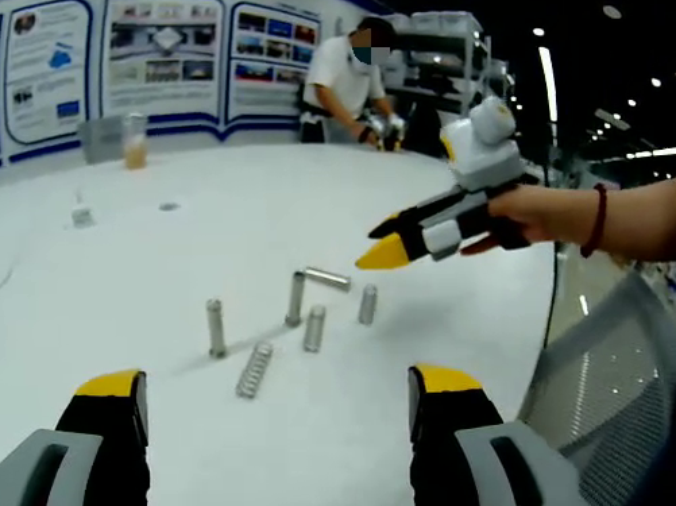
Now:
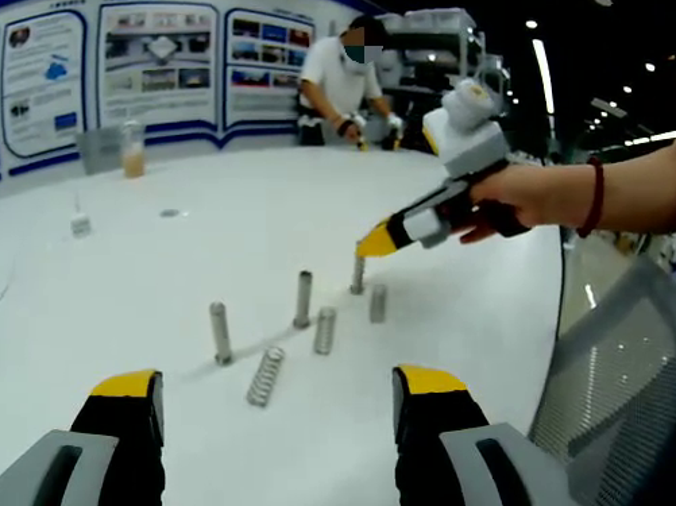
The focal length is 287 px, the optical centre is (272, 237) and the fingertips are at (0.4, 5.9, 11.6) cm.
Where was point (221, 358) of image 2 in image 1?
[216, 352]
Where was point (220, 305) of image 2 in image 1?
[217, 302]
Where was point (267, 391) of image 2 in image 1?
[255, 384]
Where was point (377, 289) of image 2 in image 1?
[368, 290]
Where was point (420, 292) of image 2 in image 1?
[411, 295]
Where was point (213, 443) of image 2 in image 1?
[203, 433]
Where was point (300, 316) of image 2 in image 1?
[292, 314]
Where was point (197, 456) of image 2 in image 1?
[186, 446]
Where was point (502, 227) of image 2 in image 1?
[505, 241]
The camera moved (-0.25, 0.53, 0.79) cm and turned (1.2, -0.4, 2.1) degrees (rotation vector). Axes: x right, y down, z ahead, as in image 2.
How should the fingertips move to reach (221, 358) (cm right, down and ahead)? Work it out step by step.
Same point in image 1: (216, 352)
Lens distortion: small
Corrected for the turn = (216, 352) rotated by (-1.2, 0.4, -2.1) degrees = (222, 361)
Disparity in y = 361 − 358 = 3 px, too small to triangulate
Estimated depth ≈ 21.4 cm
Right of the camera ≈ -4.1 cm
Down from the camera ≈ 9.7 cm
Offset = (right, down, depth) − fingertips = (-4.1, 9.7, 21.4) − (0.4, 5.9, 11.6) = (-4.5, 3.8, 9.8) cm
If I closed now, would that point be between the fingertips? no
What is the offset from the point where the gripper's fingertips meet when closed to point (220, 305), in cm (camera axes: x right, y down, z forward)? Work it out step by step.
Same point in image 1: (217, 302)
Lens distortion: small
Corrected for the turn = (217, 302) rotated by (-1.2, 0.4, -2.1) degrees = (221, 310)
Disparity in y = 310 − 305 = 5 px, too small to triangulate
Estimated depth ≈ 19.9 cm
Right of the camera ≈ -3.7 cm
Down from the camera ≈ 4.9 cm
Offset = (right, down, depth) − fingertips = (-3.7, 4.9, 19.9) − (0.4, 5.9, 11.6) = (-4.1, -1.0, 8.3) cm
If I closed now, would that point be between the fingertips? no
